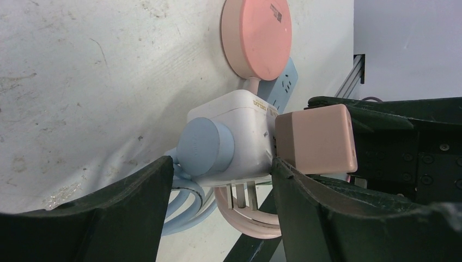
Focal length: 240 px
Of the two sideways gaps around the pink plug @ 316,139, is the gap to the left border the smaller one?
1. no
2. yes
1

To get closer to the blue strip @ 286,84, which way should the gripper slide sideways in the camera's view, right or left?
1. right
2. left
1

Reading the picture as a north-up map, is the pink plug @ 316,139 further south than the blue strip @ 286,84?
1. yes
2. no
1

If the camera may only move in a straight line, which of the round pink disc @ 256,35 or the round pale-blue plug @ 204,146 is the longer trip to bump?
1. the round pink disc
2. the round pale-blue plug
1

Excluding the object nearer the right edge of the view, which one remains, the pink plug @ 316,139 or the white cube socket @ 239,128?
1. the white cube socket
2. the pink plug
1

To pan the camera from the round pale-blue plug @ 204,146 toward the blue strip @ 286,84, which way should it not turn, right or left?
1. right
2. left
2

